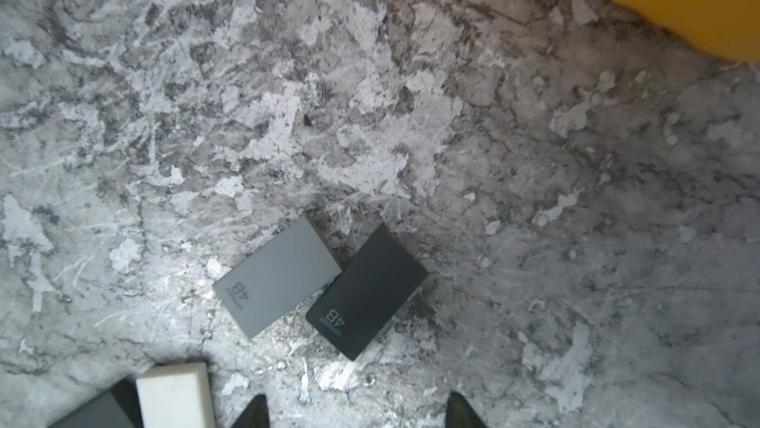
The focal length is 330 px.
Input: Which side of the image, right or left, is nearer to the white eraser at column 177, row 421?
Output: left
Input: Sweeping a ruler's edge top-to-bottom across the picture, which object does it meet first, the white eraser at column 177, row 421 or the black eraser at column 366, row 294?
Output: the black eraser
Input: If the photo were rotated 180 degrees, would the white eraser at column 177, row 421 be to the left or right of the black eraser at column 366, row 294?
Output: right
